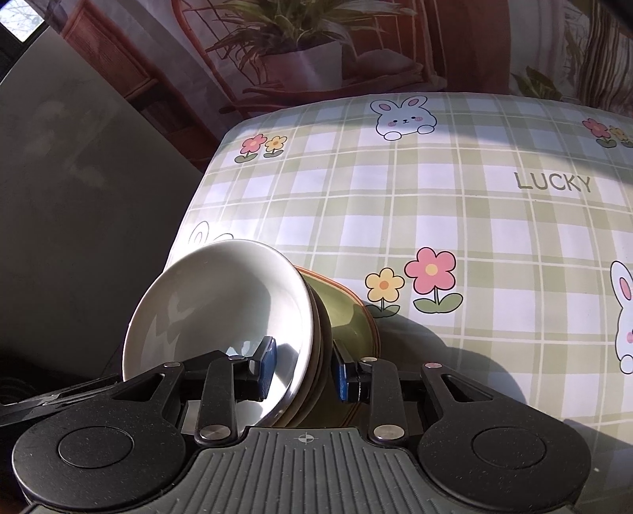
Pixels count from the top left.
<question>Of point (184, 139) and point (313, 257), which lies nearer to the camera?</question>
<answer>point (313, 257)</answer>
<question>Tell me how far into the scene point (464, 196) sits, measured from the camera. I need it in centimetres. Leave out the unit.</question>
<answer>23.3</answer>
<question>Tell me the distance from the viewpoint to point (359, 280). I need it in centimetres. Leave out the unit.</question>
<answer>24.3</answer>
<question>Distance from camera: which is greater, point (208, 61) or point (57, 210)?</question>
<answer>point (57, 210)</answer>
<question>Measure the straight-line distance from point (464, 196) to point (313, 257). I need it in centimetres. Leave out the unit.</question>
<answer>15.1</answer>
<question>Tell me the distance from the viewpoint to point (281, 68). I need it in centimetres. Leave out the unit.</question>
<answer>40.5</answer>
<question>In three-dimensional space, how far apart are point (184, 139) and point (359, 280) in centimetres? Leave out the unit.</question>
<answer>69.1</answer>
